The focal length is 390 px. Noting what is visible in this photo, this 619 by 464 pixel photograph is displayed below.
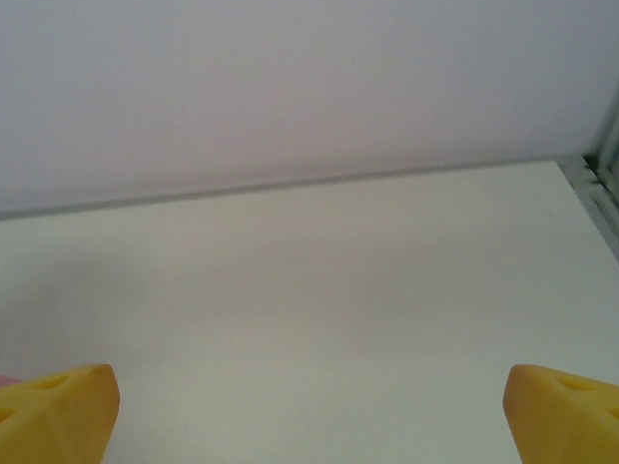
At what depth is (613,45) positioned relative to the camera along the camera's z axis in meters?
0.434

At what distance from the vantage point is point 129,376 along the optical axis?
407 mm

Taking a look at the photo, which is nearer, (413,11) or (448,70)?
(413,11)

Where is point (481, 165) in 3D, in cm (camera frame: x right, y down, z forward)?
(25.1, -9.8, 56.6)

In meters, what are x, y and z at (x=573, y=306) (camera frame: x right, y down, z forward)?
(0.255, 0.072, 0.371)

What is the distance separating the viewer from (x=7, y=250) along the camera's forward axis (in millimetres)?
580

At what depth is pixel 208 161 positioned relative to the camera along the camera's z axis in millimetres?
581

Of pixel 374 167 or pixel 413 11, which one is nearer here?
pixel 413 11

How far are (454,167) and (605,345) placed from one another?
30.6cm

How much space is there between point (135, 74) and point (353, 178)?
31.9cm

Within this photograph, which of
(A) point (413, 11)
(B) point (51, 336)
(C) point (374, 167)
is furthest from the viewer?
(C) point (374, 167)

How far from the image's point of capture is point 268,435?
0.343m

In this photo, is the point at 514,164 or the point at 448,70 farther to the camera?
the point at 514,164

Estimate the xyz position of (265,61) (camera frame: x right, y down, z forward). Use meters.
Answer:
(-0.053, -0.203, 0.463)

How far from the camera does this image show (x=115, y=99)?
0.508m

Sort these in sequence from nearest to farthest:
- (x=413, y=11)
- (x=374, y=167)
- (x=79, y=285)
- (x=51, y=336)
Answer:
(x=413, y=11) < (x=51, y=336) < (x=79, y=285) < (x=374, y=167)

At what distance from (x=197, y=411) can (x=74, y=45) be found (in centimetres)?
43.5

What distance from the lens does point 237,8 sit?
1.373 ft

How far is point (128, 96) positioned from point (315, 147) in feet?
0.839

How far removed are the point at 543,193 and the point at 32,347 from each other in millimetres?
641

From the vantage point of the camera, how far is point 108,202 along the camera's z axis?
2.116ft

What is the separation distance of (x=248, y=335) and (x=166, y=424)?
0.366ft

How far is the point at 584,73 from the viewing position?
45.9 cm
